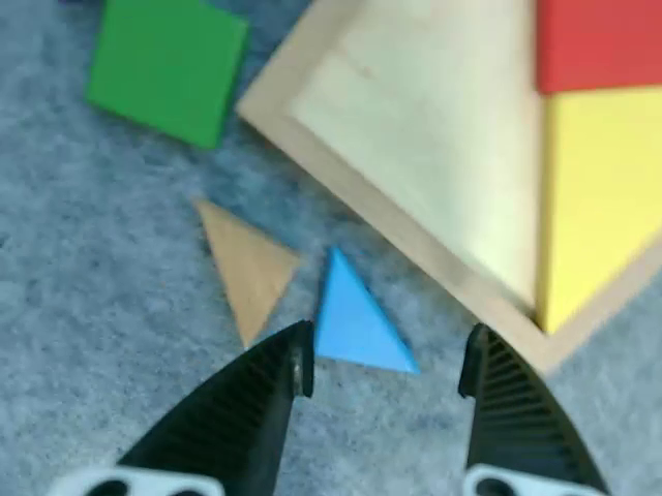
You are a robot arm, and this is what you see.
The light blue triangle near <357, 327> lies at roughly 143mm from the camera.
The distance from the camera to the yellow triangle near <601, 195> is 129mm.
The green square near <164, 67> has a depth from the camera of 122mm.
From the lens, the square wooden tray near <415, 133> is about 132mm away.
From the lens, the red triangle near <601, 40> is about 118mm away.
